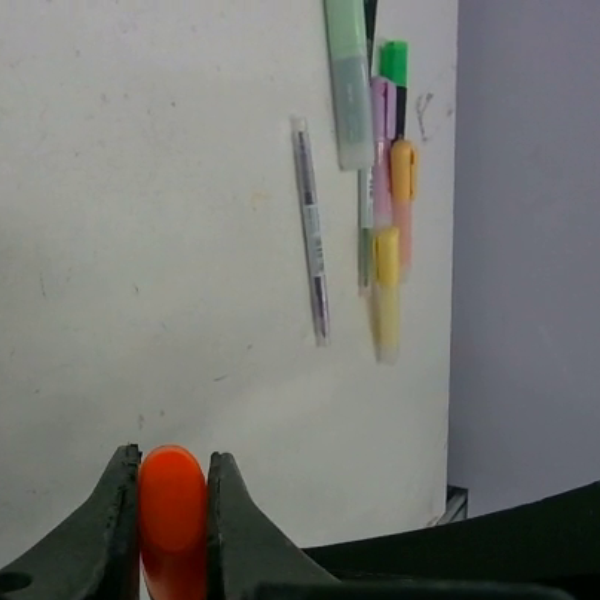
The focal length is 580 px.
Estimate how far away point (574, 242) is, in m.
0.58
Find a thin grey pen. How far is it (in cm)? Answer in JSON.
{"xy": [311, 230], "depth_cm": 38.1}
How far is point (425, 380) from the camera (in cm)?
59.2
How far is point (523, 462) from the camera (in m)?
0.68
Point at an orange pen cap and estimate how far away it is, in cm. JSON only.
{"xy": [173, 526], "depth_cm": 12.0}
